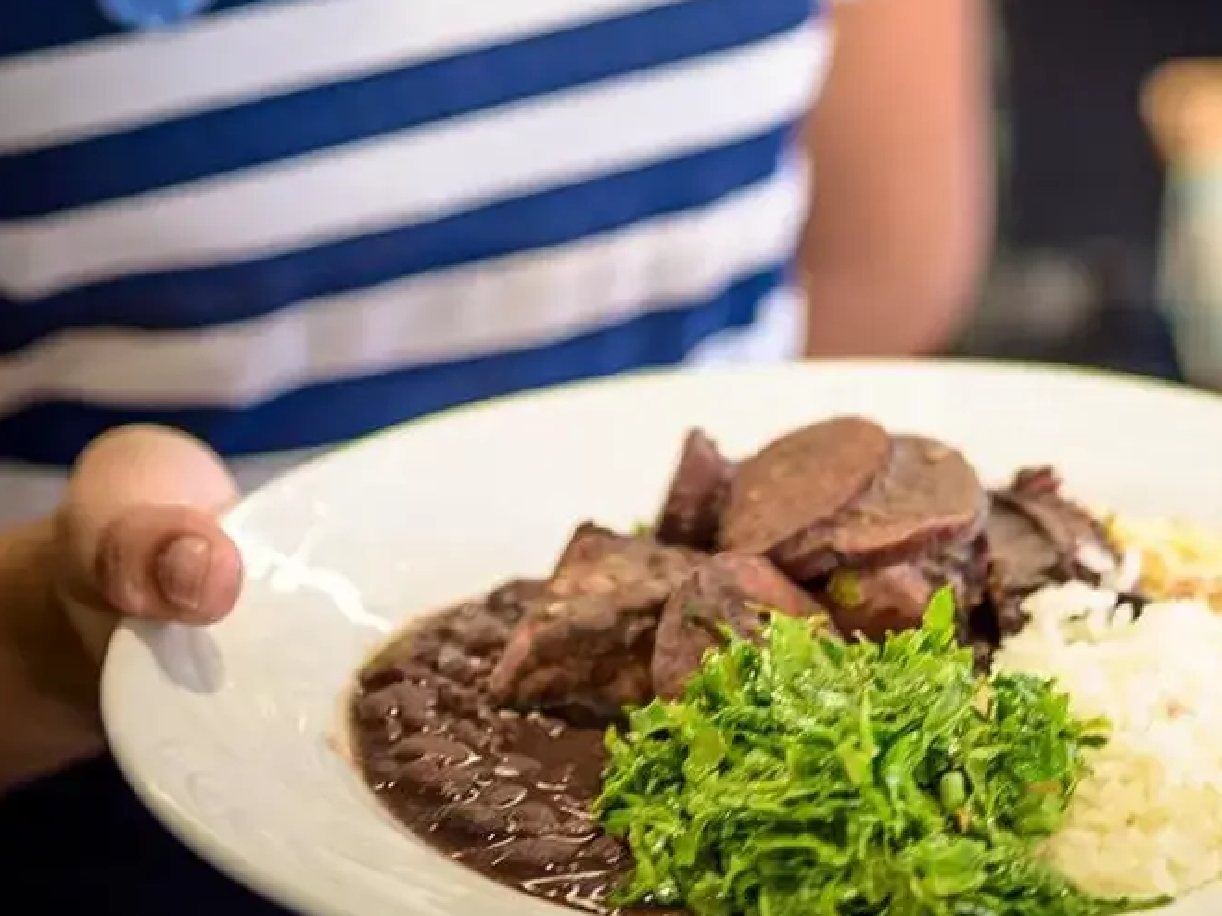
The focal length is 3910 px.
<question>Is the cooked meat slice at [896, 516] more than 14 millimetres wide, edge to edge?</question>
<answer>Yes</answer>
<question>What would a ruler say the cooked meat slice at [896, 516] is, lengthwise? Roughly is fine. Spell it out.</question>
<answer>Forty-four millimetres</answer>
